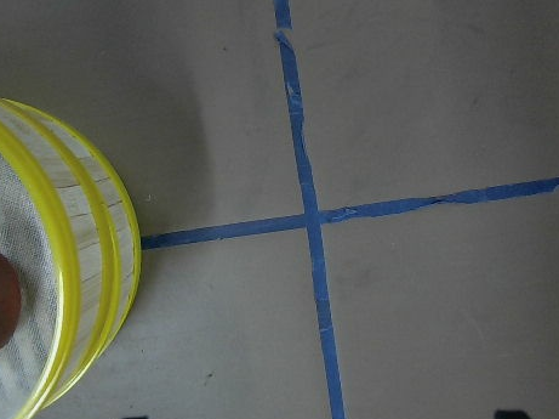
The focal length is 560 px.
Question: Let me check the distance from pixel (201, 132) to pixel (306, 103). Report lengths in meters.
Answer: 0.077

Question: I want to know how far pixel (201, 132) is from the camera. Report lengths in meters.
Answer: 0.404

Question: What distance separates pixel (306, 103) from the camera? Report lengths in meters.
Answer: 0.398

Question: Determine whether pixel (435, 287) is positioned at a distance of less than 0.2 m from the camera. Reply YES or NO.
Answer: NO.

